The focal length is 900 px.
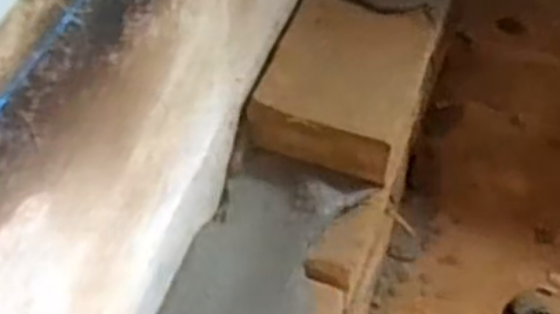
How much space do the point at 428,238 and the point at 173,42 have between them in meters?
0.448

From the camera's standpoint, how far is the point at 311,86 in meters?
0.652

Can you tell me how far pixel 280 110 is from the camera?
63.8 centimetres

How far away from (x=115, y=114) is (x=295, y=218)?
0.764ft

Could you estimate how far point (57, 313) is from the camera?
17.35 inches

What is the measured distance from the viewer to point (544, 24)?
38.60 inches

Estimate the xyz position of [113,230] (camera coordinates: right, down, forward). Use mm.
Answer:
(-85, 37, 478)

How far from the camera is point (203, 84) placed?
55.8cm

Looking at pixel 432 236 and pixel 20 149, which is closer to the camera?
pixel 20 149

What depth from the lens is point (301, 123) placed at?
24.85 inches

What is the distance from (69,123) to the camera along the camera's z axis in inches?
15.16

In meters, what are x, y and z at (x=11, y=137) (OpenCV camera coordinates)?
(-0.099, -0.008, 0.344)

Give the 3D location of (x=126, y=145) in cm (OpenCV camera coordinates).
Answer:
(-7.6, -0.6, 45.8)

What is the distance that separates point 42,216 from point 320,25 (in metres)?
0.348

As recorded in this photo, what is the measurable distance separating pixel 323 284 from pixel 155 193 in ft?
0.508

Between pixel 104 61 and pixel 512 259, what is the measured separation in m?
0.550

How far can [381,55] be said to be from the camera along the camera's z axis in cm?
66.6

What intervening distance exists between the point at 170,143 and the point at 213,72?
0.222 ft

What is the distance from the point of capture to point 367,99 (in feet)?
2.098
